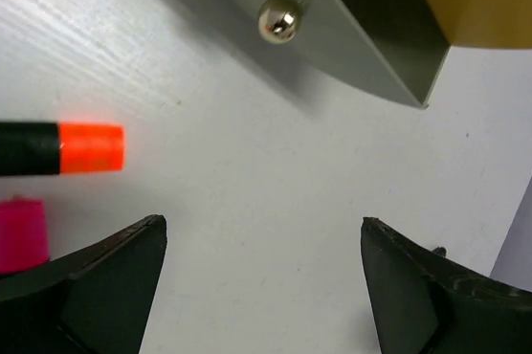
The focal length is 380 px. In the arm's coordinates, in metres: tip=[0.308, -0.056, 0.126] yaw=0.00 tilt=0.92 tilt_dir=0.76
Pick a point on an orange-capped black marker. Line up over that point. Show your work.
Orange-capped black marker: pixel (11, 147)
Where the gripper would land: (138, 169)
Gap right in the image ~ -0.064 m
Gap up in the image ~ 0.025 m
Image right, in the arm's axes = (cos(yaw), sin(yaw)) = (cos(0.00), sin(0.00)) = (1.000, 0.000)
Image up, in the arm's axes = (-sin(yaw), cos(yaw)) = (0.000, 1.000)
Move = gap right * image right + gap up * image up = -0.064 * (1.000, 0.000) + 0.025 * (0.000, 1.000) = (-0.064, 0.025) m
New position = tip + move = (0.308, -0.056) + (-0.064, 0.025) = (0.244, -0.031) m
Length of the move = sqrt((-0.064)**2 + 0.025**2) = 0.069 m
Lined up already (within 0.02 m)? 0.069 >= 0.02, so no
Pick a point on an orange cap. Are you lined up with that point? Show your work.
Orange cap: pixel (89, 147)
Where the gripper would land: (138, 169)
Gap right in the image ~ -0.031 m
Gap up in the image ~ 0.021 m
Image right, in the arm's axes = (cos(yaw), sin(yaw)) = (cos(0.00), sin(0.00)) = (1.000, 0.000)
Image up, in the arm's axes = (-sin(yaw), cos(yaw)) = (0.000, 1.000)
Move = gap right * image right + gap up * image up = -0.031 * (1.000, 0.000) + 0.021 * (0.000, 1.000) = (-0.031, 0.021) m
New position = tip + move = (0.308, -0.056) + (-0.031, 0.021) = (0.277, -0.035) m
Length of the move = sqrt((-0.031)**2 + 0.021**2) = 0.037 m
Lined up (within 0.02 m)? 0.037 >= 0.02, so no
